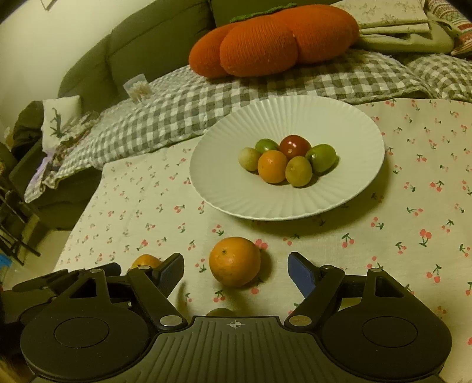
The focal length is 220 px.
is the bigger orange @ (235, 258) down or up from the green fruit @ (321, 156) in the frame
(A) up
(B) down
B

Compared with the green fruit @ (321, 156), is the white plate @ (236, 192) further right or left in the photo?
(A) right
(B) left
B

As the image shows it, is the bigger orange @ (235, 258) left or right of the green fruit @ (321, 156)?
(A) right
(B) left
B

